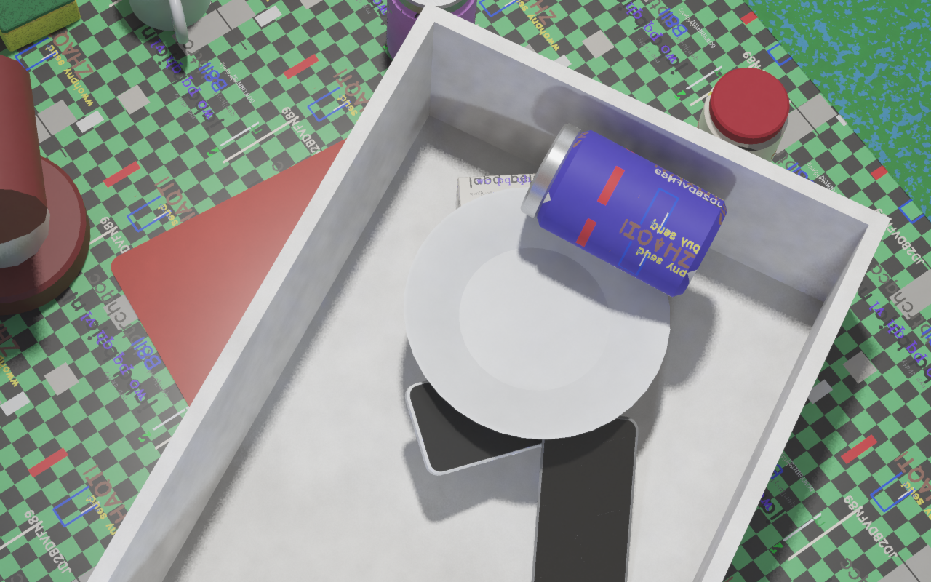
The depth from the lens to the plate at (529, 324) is 5 feet.
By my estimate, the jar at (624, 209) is 5 feet from the camera.
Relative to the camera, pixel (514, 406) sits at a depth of 5 feet.
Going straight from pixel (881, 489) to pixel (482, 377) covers 1 foot.
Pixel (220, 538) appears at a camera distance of 5 feet.
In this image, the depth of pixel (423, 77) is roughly 5 feet.
